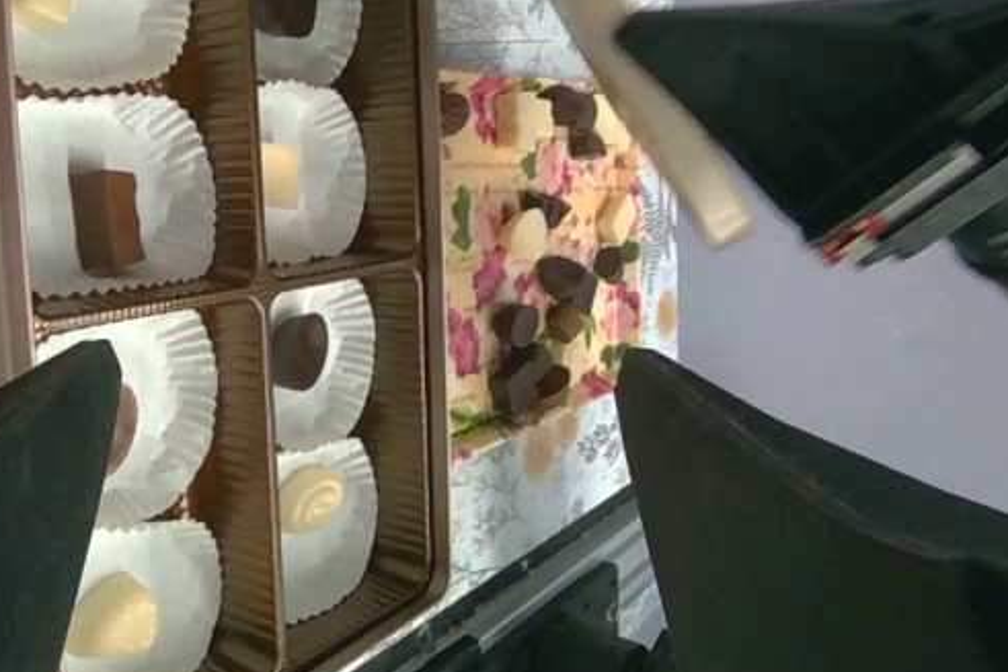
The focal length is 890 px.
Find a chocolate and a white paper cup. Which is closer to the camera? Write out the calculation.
Chocolate: at (298, 336), depth ≈ 39.1 cm
White paper cup: at (105, 130), depth ≈ 32.1 cm
Depths: 32.1 < 39.1
Closer to the camera: white paper cup
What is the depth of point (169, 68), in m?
0.329
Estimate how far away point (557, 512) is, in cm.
60.6
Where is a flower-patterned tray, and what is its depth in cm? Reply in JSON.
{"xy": [491, 169], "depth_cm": 52.1}
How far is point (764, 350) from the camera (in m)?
0.777
